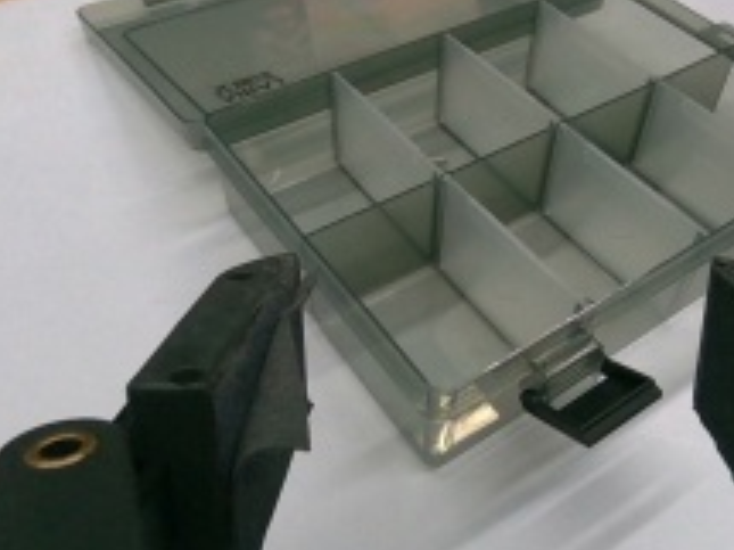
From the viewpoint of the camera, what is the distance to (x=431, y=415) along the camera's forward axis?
0.176m

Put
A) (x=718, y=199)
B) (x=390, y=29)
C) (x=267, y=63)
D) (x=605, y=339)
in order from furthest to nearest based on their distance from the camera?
(x=390, y=29), (x=267, y=63), (x=718, y=199), (x=605, y=339)

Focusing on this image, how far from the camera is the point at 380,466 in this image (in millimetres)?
206

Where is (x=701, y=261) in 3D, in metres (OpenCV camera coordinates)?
(0.097, -0.004, 0.208)

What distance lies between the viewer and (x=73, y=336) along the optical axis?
0.236 meters

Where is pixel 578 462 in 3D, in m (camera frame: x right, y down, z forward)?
(0.060, 0.053, 0.205)

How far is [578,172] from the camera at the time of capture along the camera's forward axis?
242 millimetres

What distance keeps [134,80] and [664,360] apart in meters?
0.223

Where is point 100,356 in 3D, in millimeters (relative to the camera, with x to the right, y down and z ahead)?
(-80, 25, 231)

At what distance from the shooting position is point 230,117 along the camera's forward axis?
24.9cm

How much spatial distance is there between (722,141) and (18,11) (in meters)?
0.315

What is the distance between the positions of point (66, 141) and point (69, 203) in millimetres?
36

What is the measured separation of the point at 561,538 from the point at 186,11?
0.278 meters

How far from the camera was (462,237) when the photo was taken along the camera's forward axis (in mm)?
228

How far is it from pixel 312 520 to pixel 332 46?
218 mm

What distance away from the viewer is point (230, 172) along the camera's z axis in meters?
0.233

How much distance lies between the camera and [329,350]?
0.232 meters

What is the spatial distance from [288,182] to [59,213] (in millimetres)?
81

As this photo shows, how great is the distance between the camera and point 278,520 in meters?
0.196

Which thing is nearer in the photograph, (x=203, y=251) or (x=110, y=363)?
(x=110, y=363)

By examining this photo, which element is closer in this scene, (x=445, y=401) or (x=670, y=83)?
(x=445, y=401)

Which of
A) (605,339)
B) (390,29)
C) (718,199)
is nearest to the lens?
(605,339)
